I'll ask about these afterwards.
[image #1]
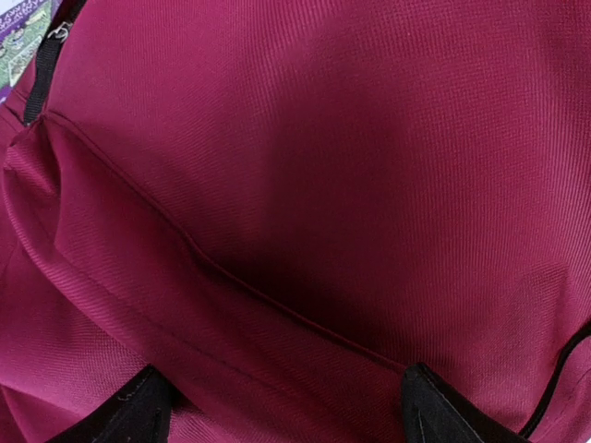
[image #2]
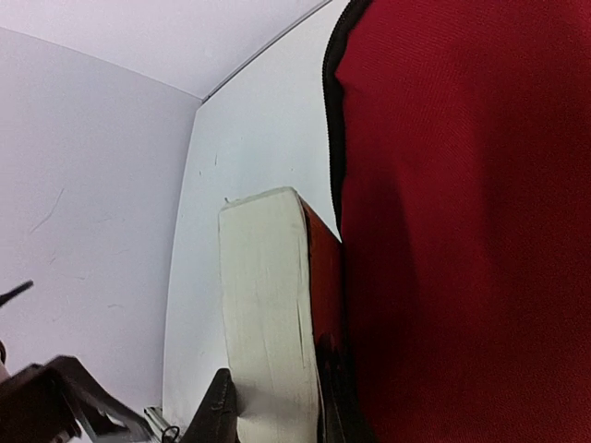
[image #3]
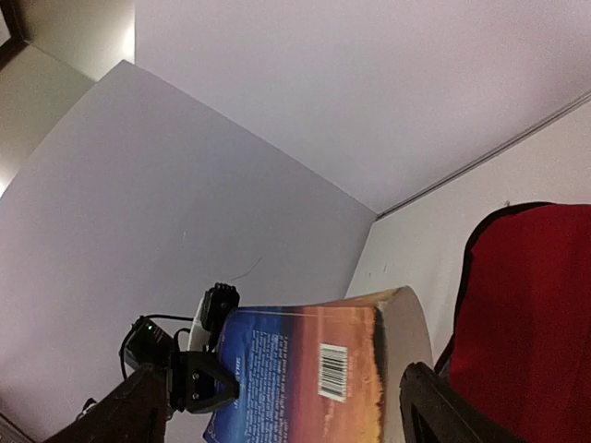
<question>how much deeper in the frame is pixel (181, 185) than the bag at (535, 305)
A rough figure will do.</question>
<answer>Roughly 62 cm</answer>
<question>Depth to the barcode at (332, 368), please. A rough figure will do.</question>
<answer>Roughly 18 cm</answer>
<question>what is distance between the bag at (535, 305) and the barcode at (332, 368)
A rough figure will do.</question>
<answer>Roughly 17 cm</answer>
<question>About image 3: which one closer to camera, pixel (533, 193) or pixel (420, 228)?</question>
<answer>Pixel (533, 193)</answer>
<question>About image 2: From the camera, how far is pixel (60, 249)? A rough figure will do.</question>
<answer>Roughly 50 cm</answer>
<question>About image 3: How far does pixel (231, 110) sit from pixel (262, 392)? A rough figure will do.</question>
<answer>Roughly 82 cm</answer>
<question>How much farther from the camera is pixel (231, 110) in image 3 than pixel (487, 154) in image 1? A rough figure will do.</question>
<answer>81 cm</answer>
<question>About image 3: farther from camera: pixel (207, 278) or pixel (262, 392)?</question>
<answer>Pixel (207, 278)</answer>
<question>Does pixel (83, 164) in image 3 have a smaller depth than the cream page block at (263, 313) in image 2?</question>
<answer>No</answer>
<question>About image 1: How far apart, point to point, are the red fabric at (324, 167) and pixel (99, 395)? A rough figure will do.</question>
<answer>Roughly 11 cm</answer>
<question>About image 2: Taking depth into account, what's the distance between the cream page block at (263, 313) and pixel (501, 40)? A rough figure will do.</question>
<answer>Roughly 11 cm</answer>
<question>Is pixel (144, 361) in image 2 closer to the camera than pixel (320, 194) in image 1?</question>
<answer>No</answer>
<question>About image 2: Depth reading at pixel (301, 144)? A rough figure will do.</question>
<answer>Roughly 39 cm</answer>
